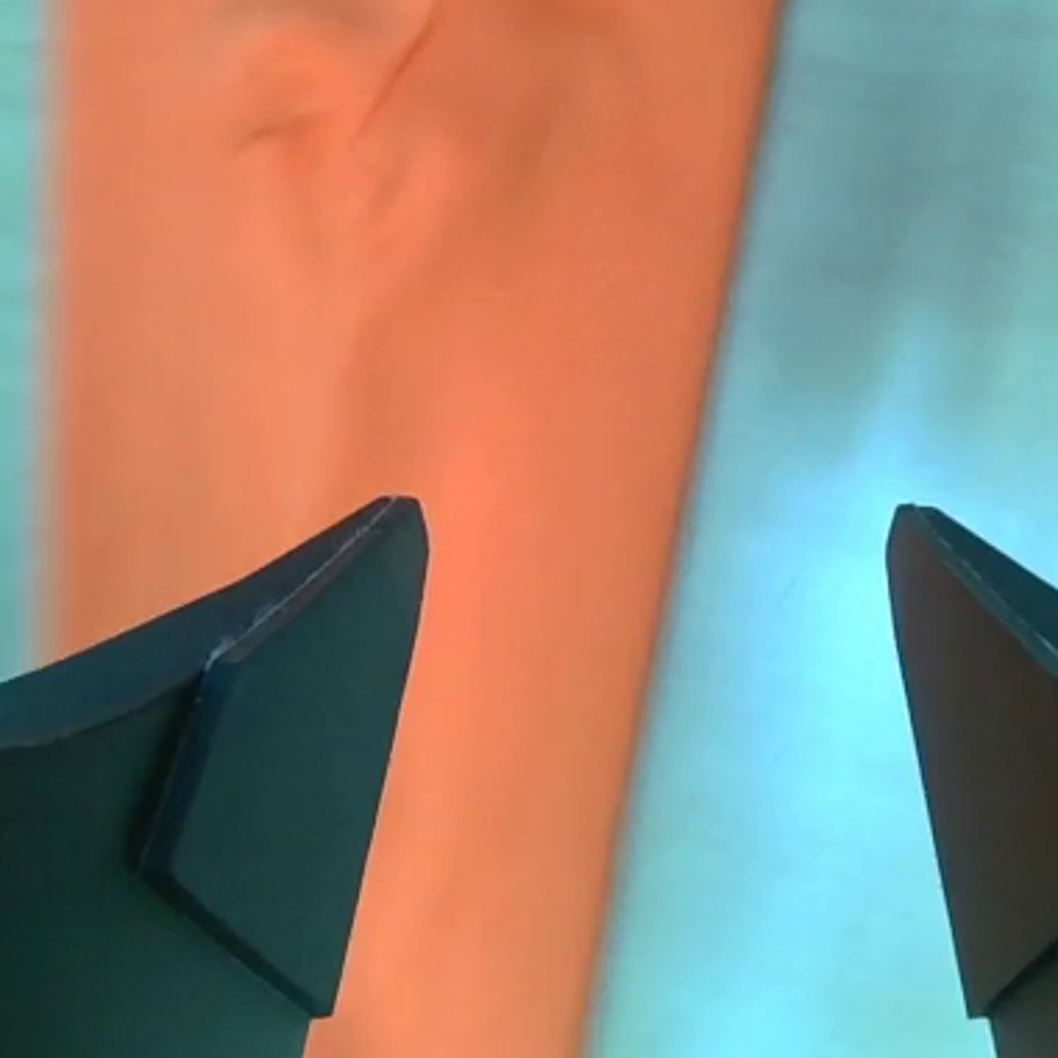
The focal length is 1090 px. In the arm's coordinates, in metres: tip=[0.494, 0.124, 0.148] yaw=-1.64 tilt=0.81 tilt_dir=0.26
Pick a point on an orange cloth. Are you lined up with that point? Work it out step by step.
Orange cloth: pixel (419, 143)
Where the gripper would land if lowered straight down: (827, 407)
Gap right in the picture ≈ -0.113 m
Gap up in the picture ≈ 0.067 m
Picture right, in the arm's axes = (cos(yaw), sin(yaw)) = (cos(-1.64), sin(-1.64)) = (-0.069, -0.998)
Picture up, in the arm's axes = (-sin(yaw), cos(yaw)) = (0.998, -0.069)
Move = gap right * picture right + gap up * picture up = -0.113 * (-0.069, -0.998) + 0.067 * (0.998, -0.069) = (0.075, 0.108) m
Goal = tip + move = (0.494, 0.124) + (0.075, 0.108) = (0.569, 0.232) m
Distance to move = sqrt(0.075^2 + 0.108^2) = 0.131 m
Lined up (within 0.02 m)? 0.131 >= 0.02, so no
